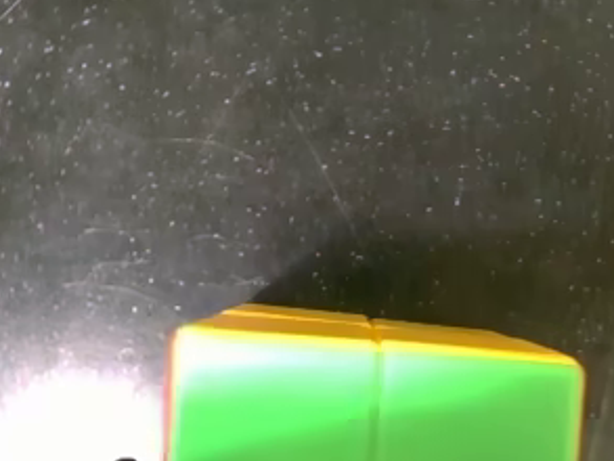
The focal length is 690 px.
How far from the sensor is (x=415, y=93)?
0.127 m

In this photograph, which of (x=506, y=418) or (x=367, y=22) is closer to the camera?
(x=506, y=418)

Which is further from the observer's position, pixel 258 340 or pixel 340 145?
pixel 340 145

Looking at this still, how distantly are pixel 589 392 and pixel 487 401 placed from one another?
2.16 inches

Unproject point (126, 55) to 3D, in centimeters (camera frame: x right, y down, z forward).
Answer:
(-3.3, -3.2, 12.9)

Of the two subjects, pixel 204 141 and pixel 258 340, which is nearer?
pixel 258 340

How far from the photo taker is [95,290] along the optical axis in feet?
0.423

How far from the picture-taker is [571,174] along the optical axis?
0.125 meters

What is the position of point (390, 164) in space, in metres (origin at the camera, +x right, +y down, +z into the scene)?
(0.016, -0.012, 0.127)

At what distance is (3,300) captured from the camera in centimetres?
13.0

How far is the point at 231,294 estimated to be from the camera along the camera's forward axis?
0.128 meters

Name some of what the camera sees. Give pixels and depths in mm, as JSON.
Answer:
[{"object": "tabletop", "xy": [307, 93], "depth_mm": 128}]

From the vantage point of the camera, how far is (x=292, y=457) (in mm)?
80

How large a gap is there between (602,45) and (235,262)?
3.10 inches

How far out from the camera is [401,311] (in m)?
0.126

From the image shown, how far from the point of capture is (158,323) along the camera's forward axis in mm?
128

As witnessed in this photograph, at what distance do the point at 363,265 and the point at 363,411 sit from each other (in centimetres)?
4.9

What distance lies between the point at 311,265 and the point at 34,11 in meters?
0.069
